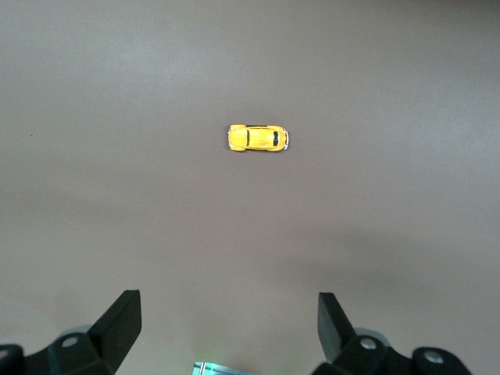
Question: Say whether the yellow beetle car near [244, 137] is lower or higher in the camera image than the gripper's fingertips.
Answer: higher

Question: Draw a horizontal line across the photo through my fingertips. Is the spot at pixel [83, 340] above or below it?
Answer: below

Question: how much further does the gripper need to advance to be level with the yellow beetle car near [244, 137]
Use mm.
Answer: 391 millimeters

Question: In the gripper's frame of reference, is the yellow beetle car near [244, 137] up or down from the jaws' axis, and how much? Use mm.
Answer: up by 107 millimeters

